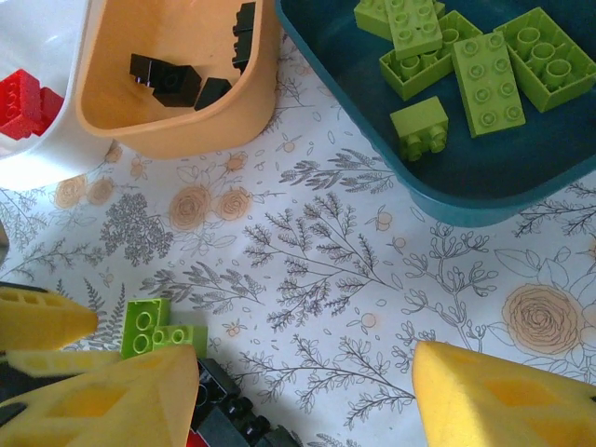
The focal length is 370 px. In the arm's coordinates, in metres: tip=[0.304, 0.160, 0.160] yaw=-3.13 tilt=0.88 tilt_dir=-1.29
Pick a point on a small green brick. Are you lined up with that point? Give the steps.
Small green brick: pixel (489, 92)
Spot straight below the gripper: (379, 369)
Gap right in the image ≈ 0.091 m
Gap up in the image ≈ 0.161 m
Image right, in the arm's axes = (cos(yaw), sin(yaw)) = (cos(-3.13), sin(-3.13)) = (-1.000, -0.012)
Image up, in the arm's axes = (-sin(yaw), cos(yaw)) = (0.012, -1.000)
Move = gap right × image right + gap up × image up = 0.091 × (-1.000, -0.012) + 0.161 × (0.012, -1.000) = (-0.089, -0.162) m
Target = tip + move = (0.304, 0.160) + (-0.089, -0.162) = (0.215, -0.002) m
Distance to move = √((-0.089)² + (-0.162)²) = 0.185 m
Lined up (within 0.02 m)? 0.185 ≥ 0.02, so no
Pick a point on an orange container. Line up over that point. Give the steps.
Orange container: pixel (177, 32)
Spot straight below the gripper: (379, 369)
Gap right in the image ≈ -0.173 m
Gap up in the image ≈ 0.335 m
Image right, in the arm's axes = (cos(yaw), sin(yaw)) = (cos(-3.13), sin(-3.13)) = (-1.000, -0.012)
Image up, in the arm's axes = (-sin(yaw), cos(yaw)) = (0.012, -1.000)
Move = gap right × image right + gap up × image up = -0.173 × (-1.000, -0.012) + 0.335 × (0.012, -1.000) = (0.177, -0.333) m
Target = tip + move = (0.304, 0.160) + (0.177, -0.333) = (0.481, -0.173) m
Distance to move = √(0.177² + (-0.333)²) = 0.377 m
Lined up before the move (within 0.02 m)? 0.377 ≥ 0.02, so no
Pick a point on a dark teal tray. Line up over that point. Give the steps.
Dark teal tray: pixel (487, 177)
Spot straight below the gripper: (379, 369)
Gap right in the image ≈ 0.083 m
Gap up in the image ≈ 0.114 m
Image right, in the arm's axes = (cos(yaw), sin(yaw)) = (cos(-3.13), sin(-3.13)) = (-1.000, -0.012)
Image up, in the arm's axes = (-sin(yaw), cos(yaw)) = (0.012, -1.000)
Move = gap right × image right + gap up × image up = 0.083 × (-1.000, -0.012) + 0.114 × (0.012, -1.000) = (-0.082, -0.115) m
Target = tip + move = (0.304, 0.160) + (-0.082, -0.115) = (0.222, 0.045) m
Distance to move = √((-0.082)² + (-0.115)²) = 0.141 m
Lined up before the move (within 0.02 m)? 0.141 ≥ 0.02, so no
